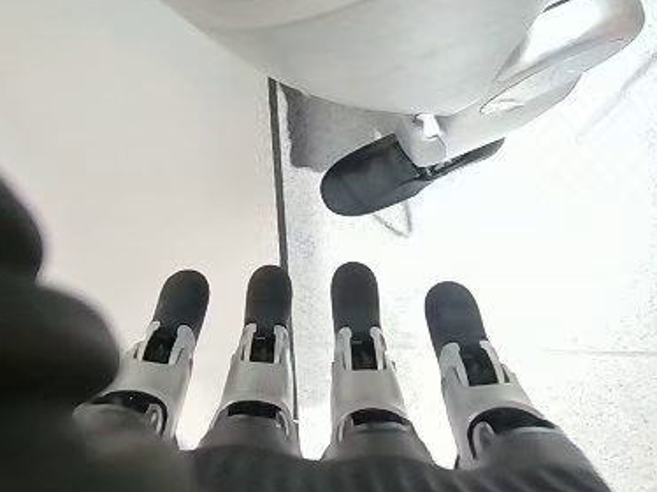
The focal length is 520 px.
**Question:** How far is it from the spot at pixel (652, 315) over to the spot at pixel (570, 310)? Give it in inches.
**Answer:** 2.7 in

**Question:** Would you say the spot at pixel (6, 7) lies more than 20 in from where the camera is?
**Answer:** no

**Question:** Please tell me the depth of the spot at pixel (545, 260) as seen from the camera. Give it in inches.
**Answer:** 21.0 in

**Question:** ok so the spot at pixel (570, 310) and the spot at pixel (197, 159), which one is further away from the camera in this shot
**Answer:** the spot at pixel (570, 310)

